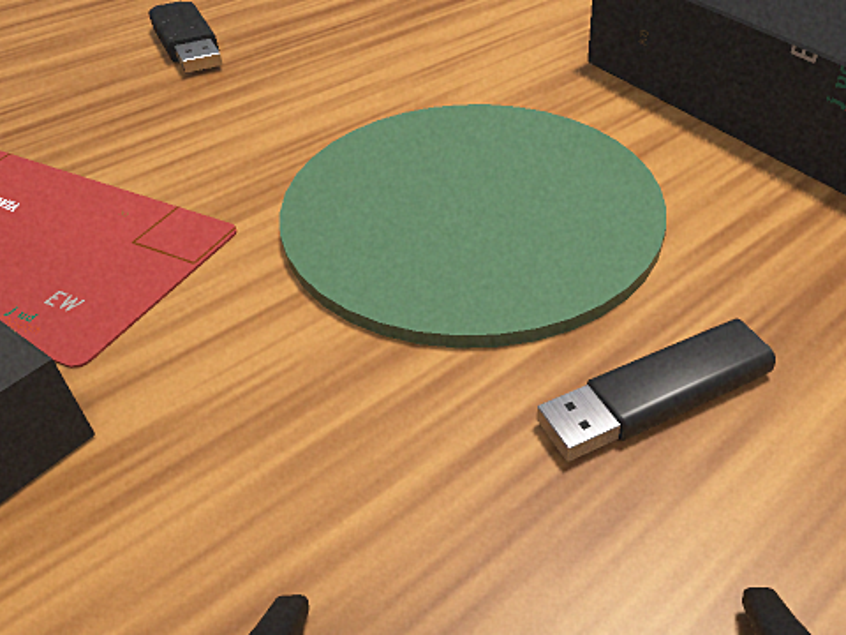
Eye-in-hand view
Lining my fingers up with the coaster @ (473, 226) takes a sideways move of 0.013 meters to the left.
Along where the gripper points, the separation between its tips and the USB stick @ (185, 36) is 0.170 meters.
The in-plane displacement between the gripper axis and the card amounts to 0.109 meters to the left and 0.042 meters up.
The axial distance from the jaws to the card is 0.081 meters.
